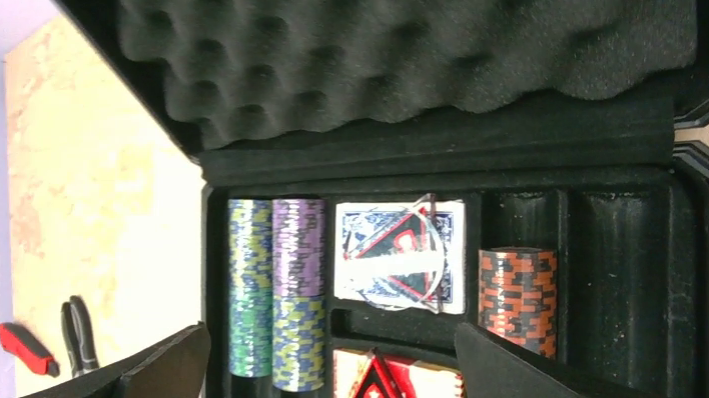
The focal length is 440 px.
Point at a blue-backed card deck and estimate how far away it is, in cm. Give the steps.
Location: (380, 230)
Edges: (400, 203), (400, 306)
Span in pixels = 306 - 203 = 103 px
True span: about 6.5 cm
Distance = focal length * true span / span in pixels = 440 * 6.5 / 103 = 27.8 cm
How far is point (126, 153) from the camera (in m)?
0.499
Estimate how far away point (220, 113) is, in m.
0.302
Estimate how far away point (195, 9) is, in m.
0.243
